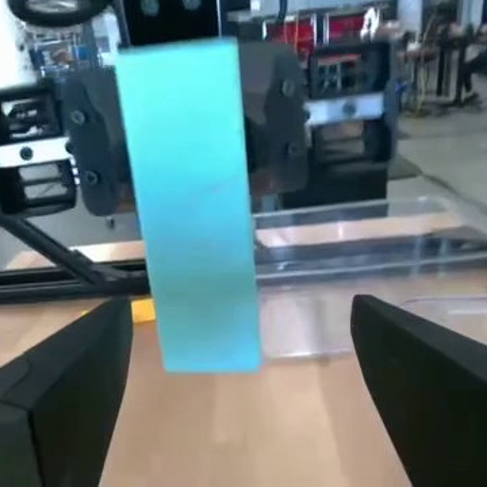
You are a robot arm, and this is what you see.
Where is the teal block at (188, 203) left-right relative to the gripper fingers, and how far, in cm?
Left: 1.5 centimeters.

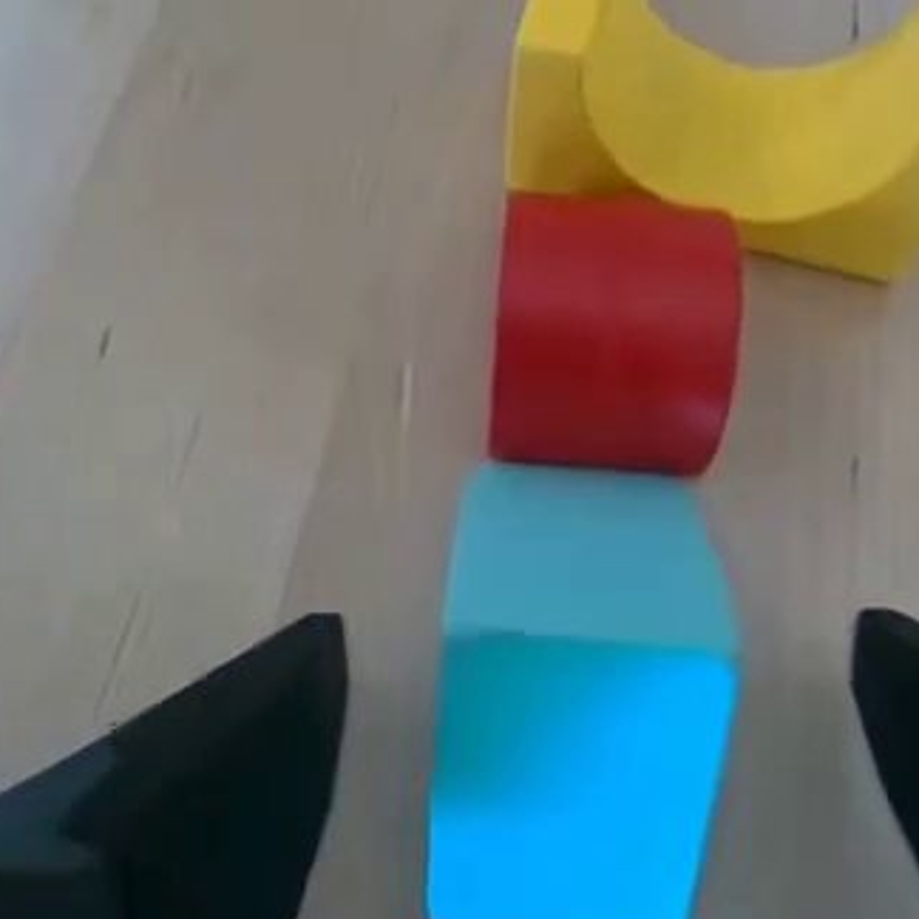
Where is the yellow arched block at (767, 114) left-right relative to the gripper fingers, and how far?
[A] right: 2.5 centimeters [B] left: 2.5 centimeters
A

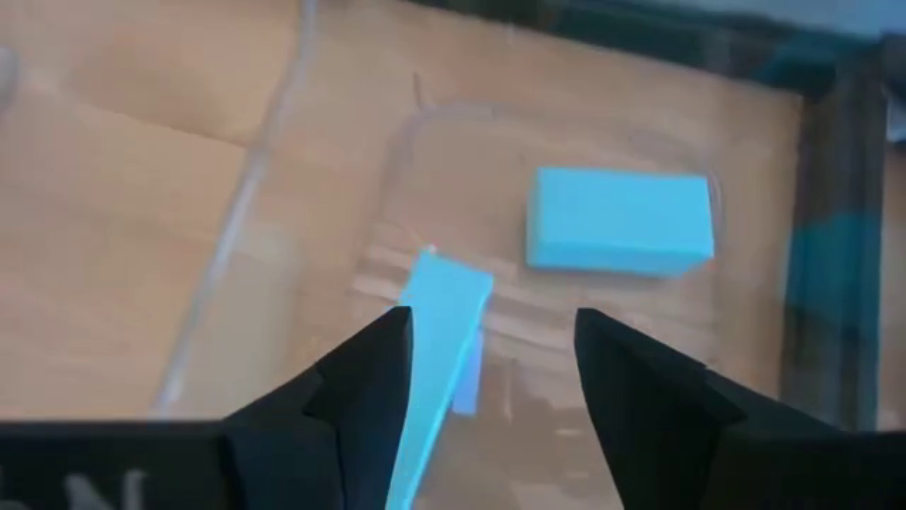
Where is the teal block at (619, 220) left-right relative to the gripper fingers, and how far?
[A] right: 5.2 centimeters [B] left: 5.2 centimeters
A

